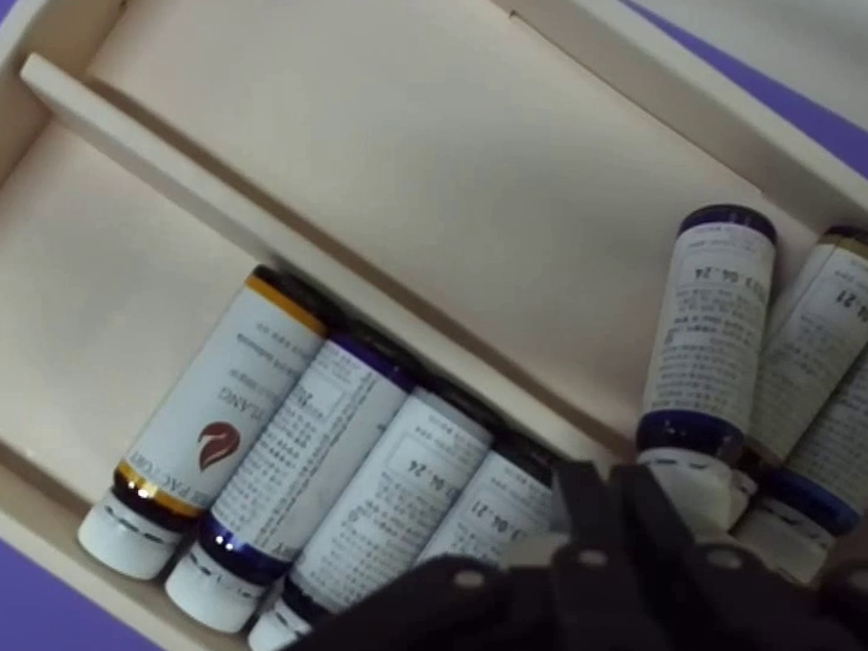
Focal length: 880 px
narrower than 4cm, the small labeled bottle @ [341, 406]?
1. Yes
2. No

1.

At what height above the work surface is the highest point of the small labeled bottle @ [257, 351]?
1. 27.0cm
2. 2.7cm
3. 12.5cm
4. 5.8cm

2.

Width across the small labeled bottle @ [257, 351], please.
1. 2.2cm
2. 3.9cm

1.

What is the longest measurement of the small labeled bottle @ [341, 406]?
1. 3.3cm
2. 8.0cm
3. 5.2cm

2.

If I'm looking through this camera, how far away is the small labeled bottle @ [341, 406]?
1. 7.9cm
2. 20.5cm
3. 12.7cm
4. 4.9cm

2.

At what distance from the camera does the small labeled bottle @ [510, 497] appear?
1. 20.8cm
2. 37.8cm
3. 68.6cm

1.

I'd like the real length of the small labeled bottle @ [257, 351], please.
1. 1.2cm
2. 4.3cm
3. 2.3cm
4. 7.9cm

4.

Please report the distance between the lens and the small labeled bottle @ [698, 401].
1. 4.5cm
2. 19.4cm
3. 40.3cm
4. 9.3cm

2.

